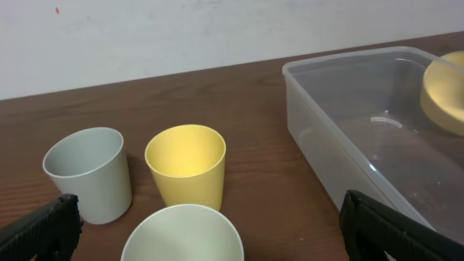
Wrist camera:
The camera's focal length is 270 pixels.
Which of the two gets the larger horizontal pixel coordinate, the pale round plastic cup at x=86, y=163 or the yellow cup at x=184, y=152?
The yellow cup

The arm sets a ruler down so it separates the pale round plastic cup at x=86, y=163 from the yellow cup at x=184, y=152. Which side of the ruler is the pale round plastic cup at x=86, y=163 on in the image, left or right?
Left

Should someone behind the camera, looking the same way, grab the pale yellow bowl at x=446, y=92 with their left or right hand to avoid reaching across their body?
Right

